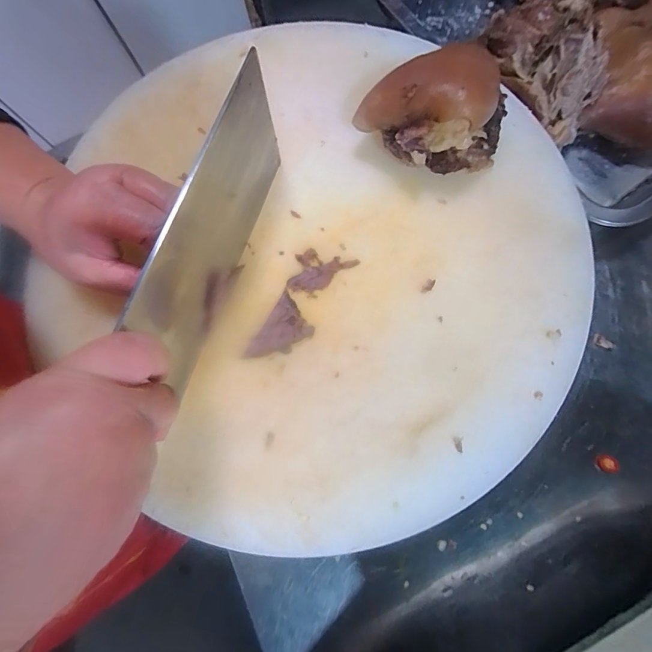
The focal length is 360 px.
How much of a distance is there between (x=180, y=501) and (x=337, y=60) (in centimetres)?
33.0

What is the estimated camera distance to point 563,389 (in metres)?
0.22

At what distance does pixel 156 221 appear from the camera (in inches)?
7.29

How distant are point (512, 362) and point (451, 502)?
0.09 m

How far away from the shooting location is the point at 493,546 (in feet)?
0.87

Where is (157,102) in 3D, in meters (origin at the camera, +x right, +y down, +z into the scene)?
(-0.130, -0.173, 0.279)

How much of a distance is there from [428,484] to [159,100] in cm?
33.2

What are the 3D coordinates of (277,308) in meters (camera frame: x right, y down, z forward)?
(-0.032, -0.011, 0.234)

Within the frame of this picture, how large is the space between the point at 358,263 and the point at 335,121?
113mm

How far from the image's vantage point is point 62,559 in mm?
110

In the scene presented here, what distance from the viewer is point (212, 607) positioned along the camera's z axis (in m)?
1.12

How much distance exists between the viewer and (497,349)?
0.22 m

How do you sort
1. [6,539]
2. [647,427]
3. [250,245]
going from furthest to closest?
[647,427] > [250,245] > [6,539]

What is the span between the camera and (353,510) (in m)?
0.20

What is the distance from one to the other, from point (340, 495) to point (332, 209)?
184 mm

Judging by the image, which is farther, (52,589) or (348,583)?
(348,583)

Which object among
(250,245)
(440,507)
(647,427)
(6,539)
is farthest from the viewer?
(647,427)

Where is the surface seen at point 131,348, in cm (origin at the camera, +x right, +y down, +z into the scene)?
(-7.5, 0.9, 14.0)

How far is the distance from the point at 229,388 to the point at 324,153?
17.9cm

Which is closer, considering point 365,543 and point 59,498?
point 59,498

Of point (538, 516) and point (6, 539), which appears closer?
point (6, 539)

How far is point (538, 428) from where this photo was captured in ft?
0.69

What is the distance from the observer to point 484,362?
0.22 meters
